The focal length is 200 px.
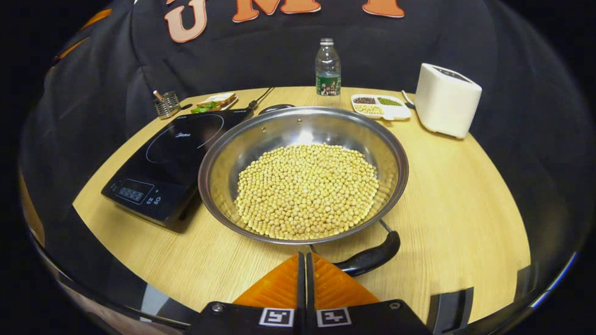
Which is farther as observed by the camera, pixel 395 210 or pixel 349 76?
pixel 349 76

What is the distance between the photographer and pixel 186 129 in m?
0.391

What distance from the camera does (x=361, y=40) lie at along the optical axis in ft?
1.825

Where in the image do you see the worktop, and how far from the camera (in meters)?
(460, 192), 0.236 meters

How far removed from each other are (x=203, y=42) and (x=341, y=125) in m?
0.801

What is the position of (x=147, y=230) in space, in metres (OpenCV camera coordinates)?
(-0.245, 0.112, 0.229)

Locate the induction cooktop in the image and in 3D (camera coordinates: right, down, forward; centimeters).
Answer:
[168,158], at (-23.6, -1.9, 29.9)

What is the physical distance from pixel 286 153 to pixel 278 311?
0.280 meters

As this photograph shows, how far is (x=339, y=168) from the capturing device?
0.933 feet

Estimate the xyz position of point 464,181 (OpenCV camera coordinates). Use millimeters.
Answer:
(297, 26, 251)

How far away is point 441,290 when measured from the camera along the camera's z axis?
0.127 metres

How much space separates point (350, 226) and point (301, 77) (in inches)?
27.89

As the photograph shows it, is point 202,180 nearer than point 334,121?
Yes

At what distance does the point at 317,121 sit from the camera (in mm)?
337

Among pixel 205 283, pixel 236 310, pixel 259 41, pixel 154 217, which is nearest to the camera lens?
pixel 236 310

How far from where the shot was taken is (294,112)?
334mm

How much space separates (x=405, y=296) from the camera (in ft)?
0.447

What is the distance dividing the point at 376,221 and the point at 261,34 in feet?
2.682

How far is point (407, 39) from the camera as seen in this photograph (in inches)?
19.33
